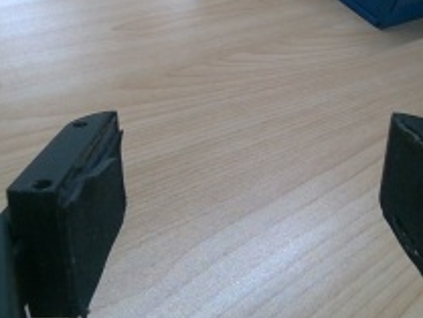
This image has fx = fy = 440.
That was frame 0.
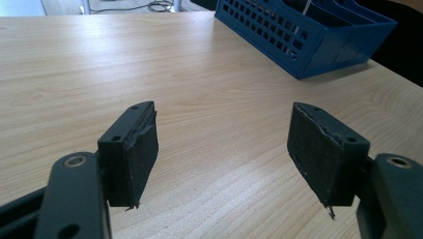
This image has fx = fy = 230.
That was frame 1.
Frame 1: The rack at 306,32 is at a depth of 35.3 cm.
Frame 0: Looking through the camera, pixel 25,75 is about 24.7 cm away.
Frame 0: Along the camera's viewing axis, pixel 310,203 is 21.9 cm out.
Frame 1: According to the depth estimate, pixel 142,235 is 16.3 cm from the camera.
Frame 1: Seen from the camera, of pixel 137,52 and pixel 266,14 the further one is pixel 266,14.
